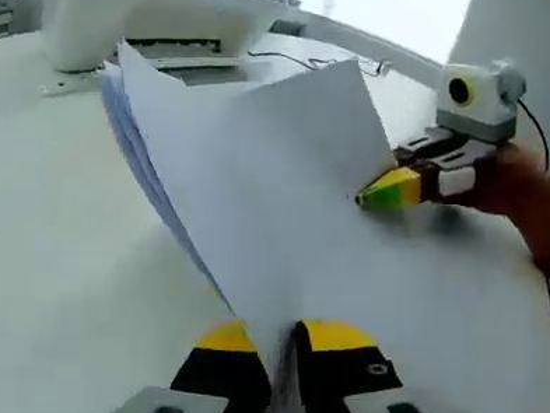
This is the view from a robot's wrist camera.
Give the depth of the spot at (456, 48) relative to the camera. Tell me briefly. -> Looks like 172.6 cm.
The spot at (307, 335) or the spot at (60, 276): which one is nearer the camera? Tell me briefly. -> The spot at (307, 335) is nearer the lens.
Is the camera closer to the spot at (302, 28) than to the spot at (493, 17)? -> no
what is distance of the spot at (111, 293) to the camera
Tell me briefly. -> I'd estimate 12.5 cm.
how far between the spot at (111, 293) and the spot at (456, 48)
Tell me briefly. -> Somewhere around 252.3 cm.
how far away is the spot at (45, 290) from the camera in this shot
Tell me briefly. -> 11.0 cm.
